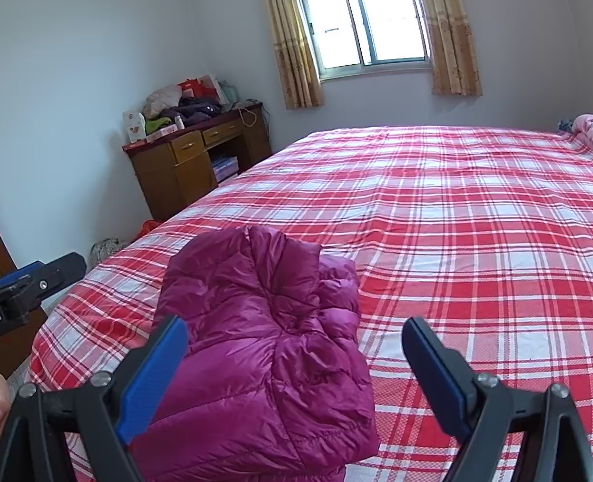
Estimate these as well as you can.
### i need the depth for the bed located at column 491, row 248
Use a full sentence.
The range from the camera to the bed located at column 491, row 248 is 0.40 m.

### From this vantage point, how far off is the spot at column 148, row 87? Use a full sentence.
The spot at column 148, row 87 appears at a camera distance of 2.00 m.

### How far would I have to move to get from the spot at column 148, row 87 to the bed located at column 491, row 248 in a straight line? Use a full sentence.
From the spot at column 148, row 87 to the bed located at column 491, row 248 it is 2.60 m.

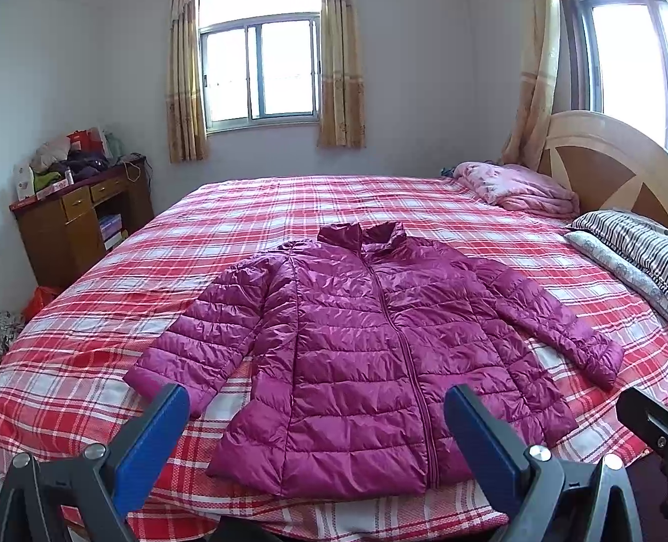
### i need the depth for the red plaid bed located at column 78, row 353
Use a full sentence.
The range from the camera to the red plaid bed located at column 78, row 353 is 0.36 m.

### From this vantage point, how far off is the magenta quilted jacket located at column 377, row 348? Use a full sentence.
The magenta quilted jacket located at column 377, row 348 appears at a camera distance of 0.40 m.

### How far would I have to move to get from the spot at column 202, row 157 to the cluttered wooden desk located at column 78, row 219 in a straight line? Use a full sentence.
From the spot at column 202, row 157 to the cluttered wooden desk located at column 78, row 219 it is 1.14 m.

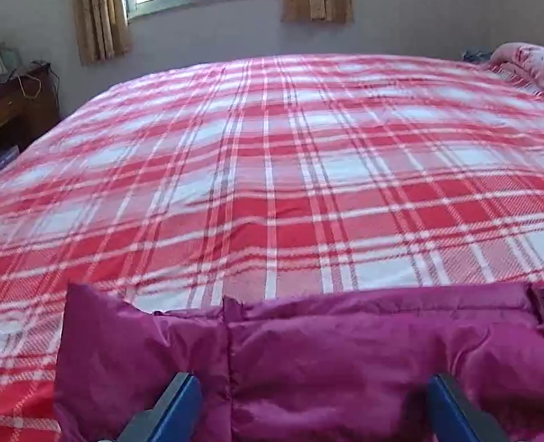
### i need the depth for the red-and-white plaid sheet located at column 309, row 176
Use a full sentence.
The range from the camera to the red-and-white plaid sheet located at column 309, row 176 is 0.35 m.

### From this vantage point, how far off is the spot at column 539, row 107? Use a full sentence.
The spot at column 539, row 107 appears at a camera distance of 0.63 m.

### How far would I have to move to get from the spot at column 539, row 107 to the spot at column 60, row 65 in a straight line? Use a full sentence.
From the spot at column 539, row 107 to the spot at column 60, row 65 it is 2.48 m.

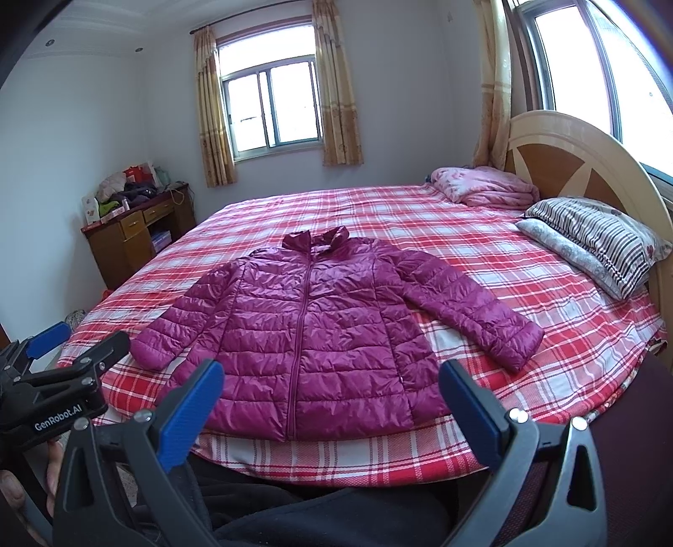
### i need the depth for the folded pink blanket located at column 484, row 187
Use a full sentence.
The range from the camera to the folded pink blanket located at column 484, row 187 is 1.02 m.

### From this vantage point, how far off is the red plaid bed located at column 526, row 274? Use a full sentence.
The red plaid bed located at column 526, row 274 appears at a camera distance of 0.52 m.

### How far would I have to move to get from the red plaid bed located at column 526, row 274 to the spot at column 324, row 321 in a straight line? Use a full sentence.
From the red plaid bed located at column 526, row 274 to the spot at column 324, row 321 it is 0.53 m.

